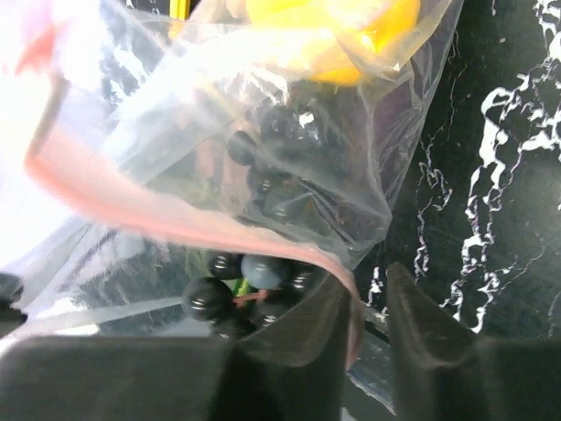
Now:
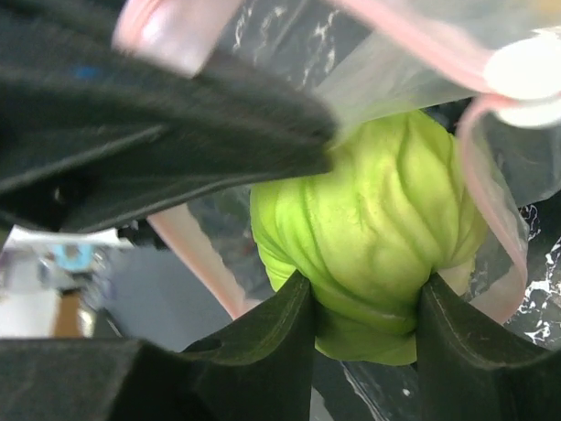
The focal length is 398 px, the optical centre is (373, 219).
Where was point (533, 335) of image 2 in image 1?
[485, 289]
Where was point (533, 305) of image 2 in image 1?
[474, 261]
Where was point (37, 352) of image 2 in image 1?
on the gripper
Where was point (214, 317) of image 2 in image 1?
hidden
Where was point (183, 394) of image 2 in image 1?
on the gripper
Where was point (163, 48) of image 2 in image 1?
out of view
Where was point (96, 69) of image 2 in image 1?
out of view
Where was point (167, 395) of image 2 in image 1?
on the gripper
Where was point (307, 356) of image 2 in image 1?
on the gripper
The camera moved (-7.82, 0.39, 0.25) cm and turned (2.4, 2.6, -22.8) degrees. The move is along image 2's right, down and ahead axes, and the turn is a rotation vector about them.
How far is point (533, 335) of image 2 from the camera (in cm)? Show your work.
Match in image 1: (485, 289)
Lens distortion: small
Corrected for the turn = (485, 289) rotated by (-2.4, -2.6, 22.8) degrees = (428, 340)
Disparity in x = 428 - 533 = -105 px
Pixels from centre = 428 - 373 = 55 px
Depth = (focal length × move right - pixels from centre × move ahead) / disparity = (398 × (-7.82) - 55 × 0.25) / (-105) = (-3112.36 - 13.75) / (-105) = -3126.11 / (-105) = 29.8 cm
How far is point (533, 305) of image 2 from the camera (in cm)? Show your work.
Match in image 1: (474, 261)
Lens distortion: small
Corrected for the turn = (474, 261) rotated by (-2.4, -2.6, 22.8) degrees = (429, 309)
Disparity in x = 429 - 533 = -104 px
Pixels from centre = 429 - 373 = 56 px
Depth = (focal length × move right - pixels from centre × move ahead) / disparity = (398 × (-7.82) - 56 × 0.25) / (-104) = (-3112.36 - 14) / (-104) = -3126.36 / (-104) = 30.1 cm
